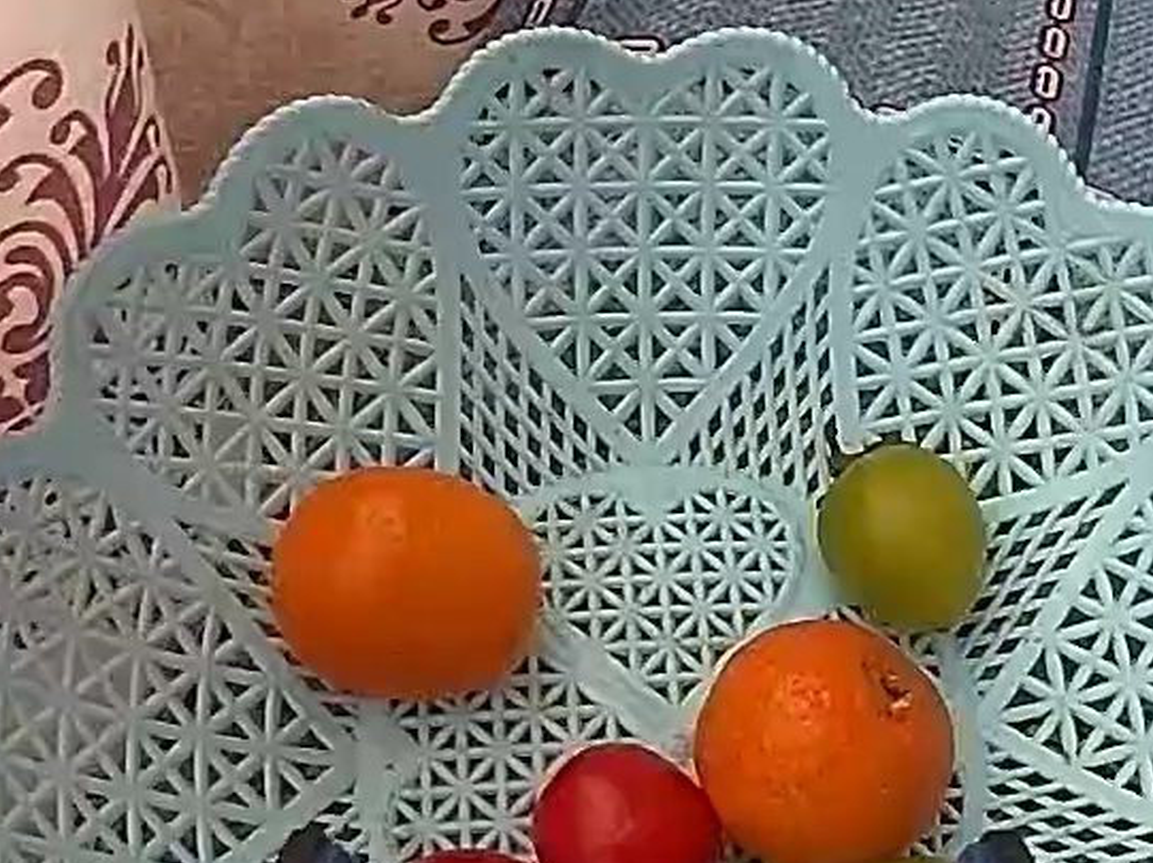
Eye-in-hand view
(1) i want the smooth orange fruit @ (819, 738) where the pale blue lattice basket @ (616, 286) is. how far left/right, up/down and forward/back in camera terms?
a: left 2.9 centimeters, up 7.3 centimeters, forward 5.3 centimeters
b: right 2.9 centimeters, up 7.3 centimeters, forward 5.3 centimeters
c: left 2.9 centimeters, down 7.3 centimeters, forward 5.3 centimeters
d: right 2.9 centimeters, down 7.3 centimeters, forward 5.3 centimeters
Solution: a
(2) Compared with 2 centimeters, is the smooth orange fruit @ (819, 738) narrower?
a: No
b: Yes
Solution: a
